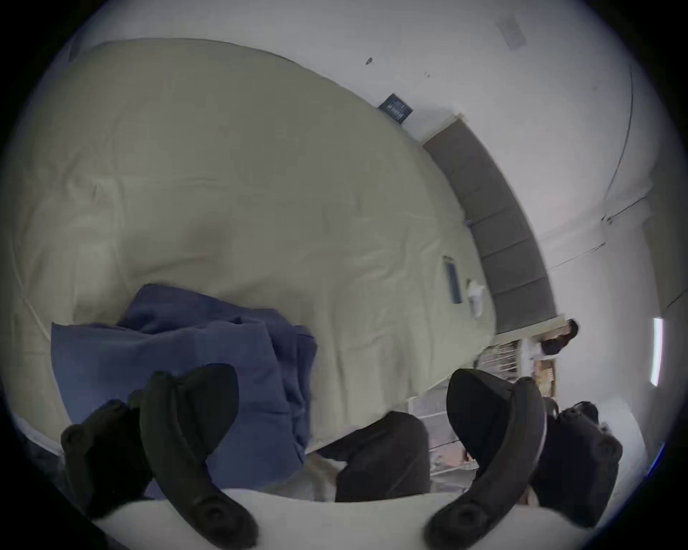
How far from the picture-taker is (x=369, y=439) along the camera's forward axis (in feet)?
0.820

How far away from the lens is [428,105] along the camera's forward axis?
0.825 meters

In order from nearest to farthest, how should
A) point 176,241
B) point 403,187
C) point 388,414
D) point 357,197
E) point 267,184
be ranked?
point 176,241, point 267,184, point 388,414, point 357,197, point 403,187

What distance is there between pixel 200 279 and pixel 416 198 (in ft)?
1.881

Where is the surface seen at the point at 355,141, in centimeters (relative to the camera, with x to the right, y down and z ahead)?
(2.8, -34.1, 44.5)

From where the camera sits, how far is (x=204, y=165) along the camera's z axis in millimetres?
187

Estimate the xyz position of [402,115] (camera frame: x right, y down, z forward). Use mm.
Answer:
(332, -916, 897)

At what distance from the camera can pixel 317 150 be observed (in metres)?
0.334

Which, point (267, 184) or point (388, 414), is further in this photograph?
point (388, 414)

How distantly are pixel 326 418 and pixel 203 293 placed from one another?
7.55 inches

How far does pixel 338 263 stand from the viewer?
281 mm

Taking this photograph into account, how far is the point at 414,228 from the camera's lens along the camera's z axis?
472mm

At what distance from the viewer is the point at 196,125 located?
0.611 feet

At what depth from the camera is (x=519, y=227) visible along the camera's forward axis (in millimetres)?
615

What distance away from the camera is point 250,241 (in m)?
0.206

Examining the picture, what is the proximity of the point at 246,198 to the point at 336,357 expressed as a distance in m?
0.222

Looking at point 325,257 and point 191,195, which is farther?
point 325,257

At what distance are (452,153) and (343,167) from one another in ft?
2.898

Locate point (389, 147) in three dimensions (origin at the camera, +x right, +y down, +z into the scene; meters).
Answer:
(0.154, -0.439, 0.594)

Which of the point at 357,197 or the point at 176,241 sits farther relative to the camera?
the point at 357,197

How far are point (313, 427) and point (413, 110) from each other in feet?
4.514

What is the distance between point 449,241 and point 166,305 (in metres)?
0.713

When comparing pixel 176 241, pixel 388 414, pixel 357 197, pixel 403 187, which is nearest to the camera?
pixel 176 241
